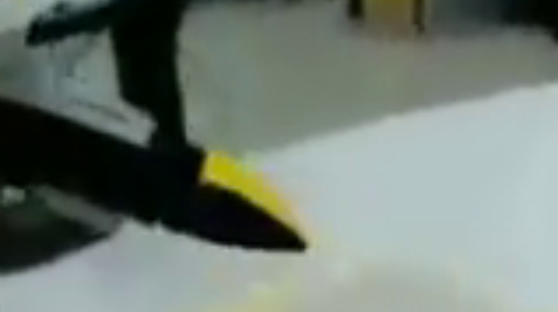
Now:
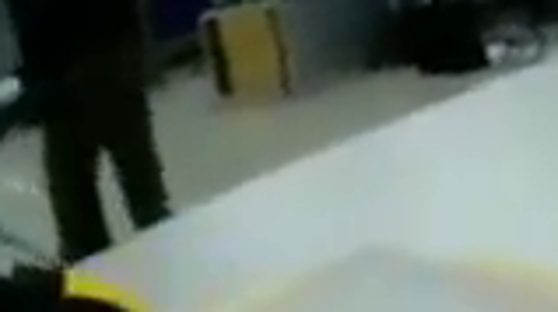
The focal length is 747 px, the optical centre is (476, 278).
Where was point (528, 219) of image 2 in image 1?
out of view
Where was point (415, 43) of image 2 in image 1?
[554, 8]
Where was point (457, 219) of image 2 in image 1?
[537, 224]
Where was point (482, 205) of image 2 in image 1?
out of view
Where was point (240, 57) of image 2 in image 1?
out of view
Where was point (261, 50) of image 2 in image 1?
out of view
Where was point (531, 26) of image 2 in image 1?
out of view
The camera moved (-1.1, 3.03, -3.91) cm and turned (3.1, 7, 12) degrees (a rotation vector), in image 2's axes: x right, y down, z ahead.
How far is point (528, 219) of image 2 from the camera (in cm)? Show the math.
In image 1: out of view, so can't triangulate
Estimated depth ≈ 49.1 cm
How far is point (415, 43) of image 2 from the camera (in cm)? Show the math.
In image 1: (554, 8)
Lens distortion: too large to triangulate
Estimated depth ≈ 489.9 cm
